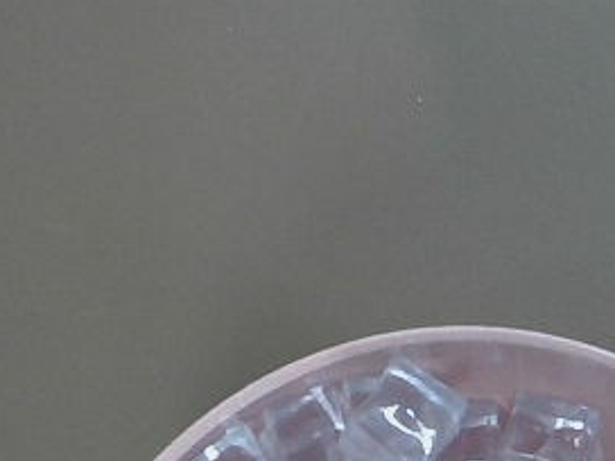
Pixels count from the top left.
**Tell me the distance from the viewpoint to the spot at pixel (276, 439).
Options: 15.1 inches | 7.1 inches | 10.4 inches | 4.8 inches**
10.4 inches

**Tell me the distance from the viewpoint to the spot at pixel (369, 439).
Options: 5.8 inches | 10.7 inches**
10.7 inches

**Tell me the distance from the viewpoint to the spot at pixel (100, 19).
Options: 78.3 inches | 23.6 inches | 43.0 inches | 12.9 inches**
12.9 inches

